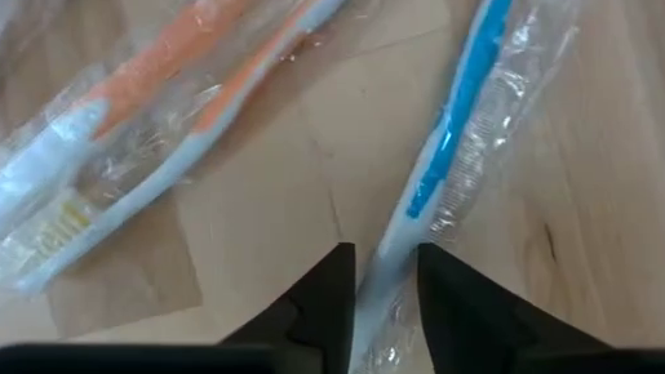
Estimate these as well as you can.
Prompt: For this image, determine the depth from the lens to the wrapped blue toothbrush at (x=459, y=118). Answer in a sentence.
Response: In this image, the depth of the wrapped blue toothbrush at (x=459, y=118) is roughly 4.2 inches.

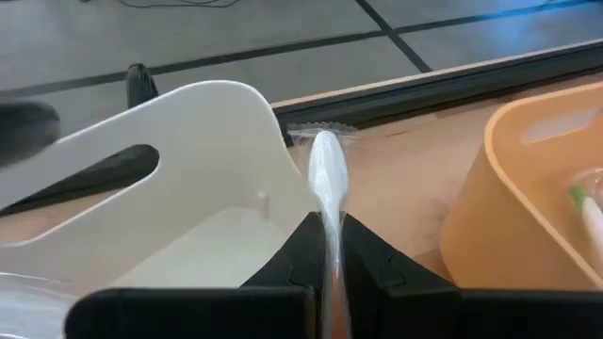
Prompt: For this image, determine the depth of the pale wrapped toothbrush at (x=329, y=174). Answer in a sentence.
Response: In this image, the depth of the pale wrapped toothbrush at (x=329, y=174) is roughly 4.3 inches.

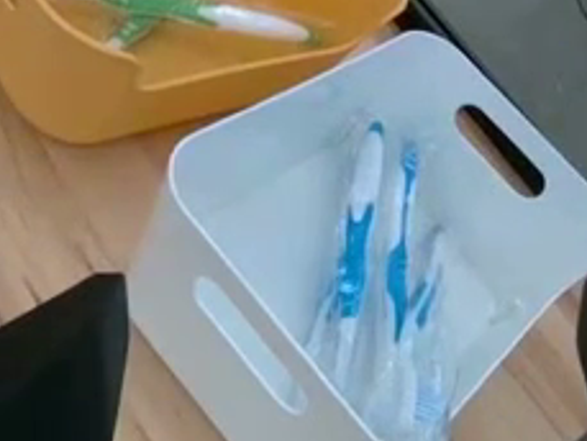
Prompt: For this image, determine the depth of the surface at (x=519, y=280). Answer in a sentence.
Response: In this image, the depth of the surface at (x=519, y=280) is roughly 16.1 inches.

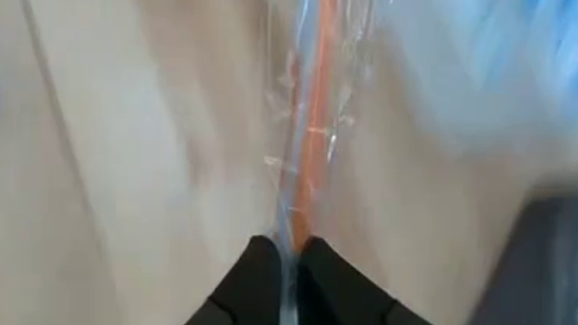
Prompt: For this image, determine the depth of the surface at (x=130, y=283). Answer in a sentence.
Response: In this image, the depth of the surface at (x=130, y=283) is roughly 7.6 inches.

